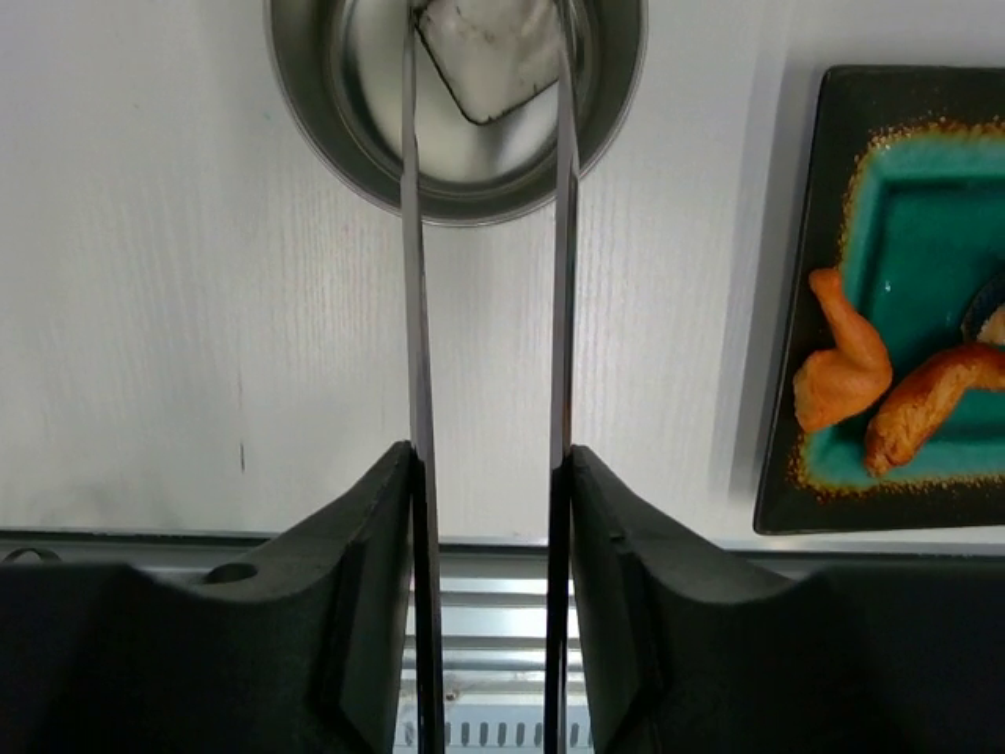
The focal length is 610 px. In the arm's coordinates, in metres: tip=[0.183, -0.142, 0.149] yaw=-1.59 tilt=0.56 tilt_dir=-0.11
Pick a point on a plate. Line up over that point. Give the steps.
Plate: at (905, 187)
Where the gripper would land: (483, 331)
Error right in the picture ≈ 0.179 m
Error up in the picture ≈ 0.066 m
Picture right, in the arm's axes = (cos(yaw), sin(yaw)) = (cos(-1.59), sin(-1.59)) = (-0.019, -1.000)
Picture up, in the arm's axes = (-sin(yaw), cos(yaw)) = (1.000, -0.019)
Move = error right × picture right + error up × picture up = 0.179 × (-0.019, -1.000) + 0.066 × (1.000, -0.019) = (0.063, -0.180) m
New position = tip + move = (0.183, -0.142) + (0.063, -0.180) = (0.246, -0.322) m
Distance to move = √(0.063² + (-0.180)²) = 0.191 m
Lined up already (within 0.02 m)? 0.191 ≥ 0.02, so no
